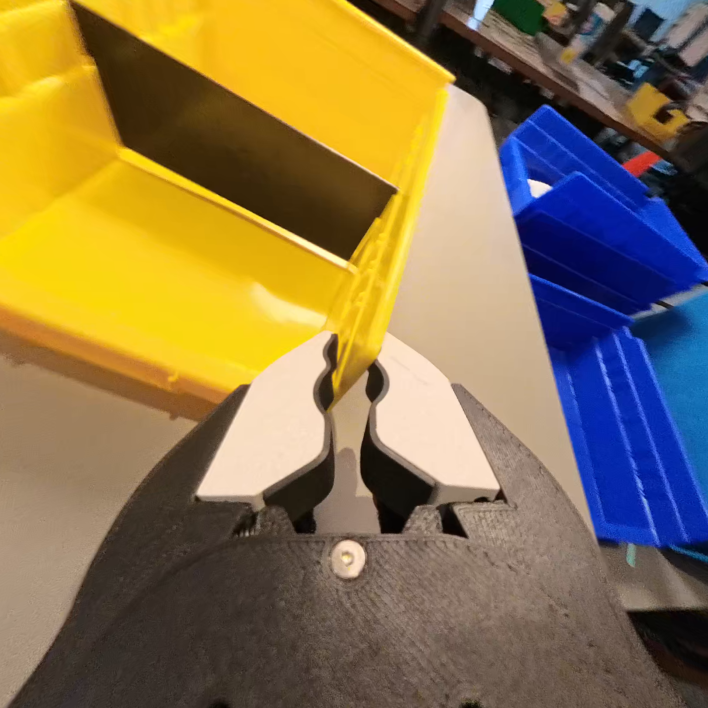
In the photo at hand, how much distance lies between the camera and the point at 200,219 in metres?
0.217

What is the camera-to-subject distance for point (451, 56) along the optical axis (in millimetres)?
1345

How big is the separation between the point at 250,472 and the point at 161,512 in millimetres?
18

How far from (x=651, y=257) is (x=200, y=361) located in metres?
0.563

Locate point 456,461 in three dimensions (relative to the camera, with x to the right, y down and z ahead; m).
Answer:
(0.024, 0.025, 0.070)

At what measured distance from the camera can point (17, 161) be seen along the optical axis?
0.158 m

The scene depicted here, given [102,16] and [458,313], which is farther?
[458,313]

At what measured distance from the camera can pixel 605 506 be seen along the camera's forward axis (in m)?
0.391

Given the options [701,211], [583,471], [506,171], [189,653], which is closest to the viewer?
[189,653]

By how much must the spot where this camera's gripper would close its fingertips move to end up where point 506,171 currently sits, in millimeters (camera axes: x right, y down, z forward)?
(238, -275, 317)

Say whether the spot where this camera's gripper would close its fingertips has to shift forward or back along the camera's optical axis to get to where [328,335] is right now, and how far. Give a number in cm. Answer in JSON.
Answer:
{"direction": "back", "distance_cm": 2.2}

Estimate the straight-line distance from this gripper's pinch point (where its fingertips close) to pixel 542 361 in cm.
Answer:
24.0

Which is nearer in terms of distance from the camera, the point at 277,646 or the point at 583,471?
the point at 277,646

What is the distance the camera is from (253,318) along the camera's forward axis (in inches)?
7.96

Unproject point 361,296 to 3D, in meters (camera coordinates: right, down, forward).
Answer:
(0.004, -0.028, 0.148)

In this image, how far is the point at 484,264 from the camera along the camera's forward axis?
0.329m

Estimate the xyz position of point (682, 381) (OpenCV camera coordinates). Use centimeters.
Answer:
(49.6, 4.1, 44.9)

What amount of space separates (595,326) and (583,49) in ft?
6.266

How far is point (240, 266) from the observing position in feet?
0.702

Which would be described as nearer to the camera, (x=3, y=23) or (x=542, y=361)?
(x=3, y=23)

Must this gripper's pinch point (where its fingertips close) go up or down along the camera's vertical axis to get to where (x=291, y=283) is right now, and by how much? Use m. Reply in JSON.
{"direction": "up", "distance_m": 0.045}

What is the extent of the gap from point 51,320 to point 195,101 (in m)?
0.150

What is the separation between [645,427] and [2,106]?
63.1 centimetres

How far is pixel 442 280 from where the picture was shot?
0.954 feet

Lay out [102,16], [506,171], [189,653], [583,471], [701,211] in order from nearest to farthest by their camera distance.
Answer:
1. [189,653]
2. [102,16]
3. [583,471]
4. [506,171]
5. [701,211]

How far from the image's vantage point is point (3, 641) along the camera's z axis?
112 millimetres

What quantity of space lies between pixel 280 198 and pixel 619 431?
0.503 m
